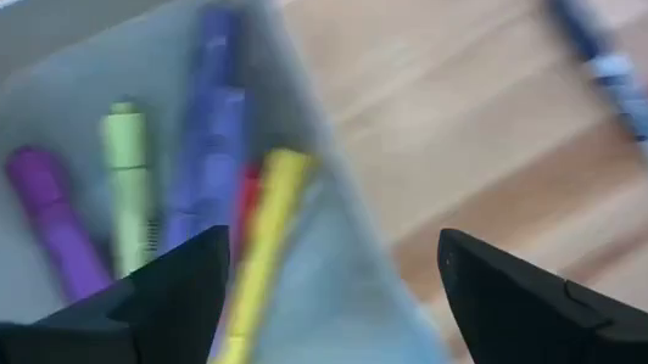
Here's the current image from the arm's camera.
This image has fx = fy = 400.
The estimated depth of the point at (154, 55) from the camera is 17.7 centimetres.
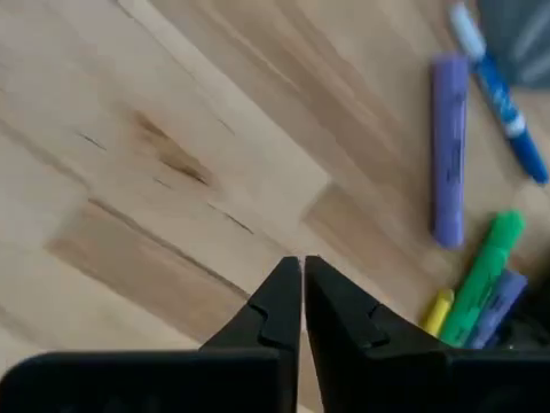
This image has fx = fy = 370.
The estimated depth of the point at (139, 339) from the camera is 22.5 centimetres.
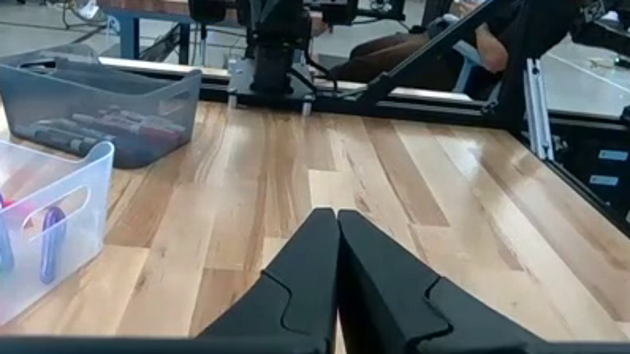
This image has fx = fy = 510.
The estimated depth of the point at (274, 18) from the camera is 55.4 centimetres.
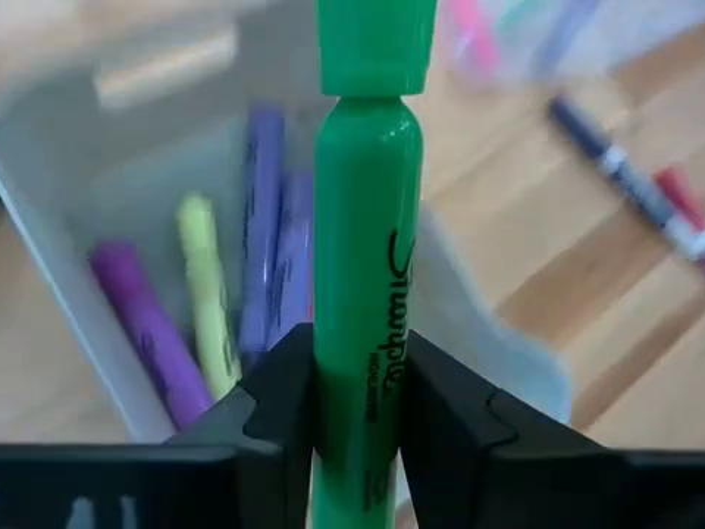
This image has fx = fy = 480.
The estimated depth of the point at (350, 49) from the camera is 6.8 centimetres.
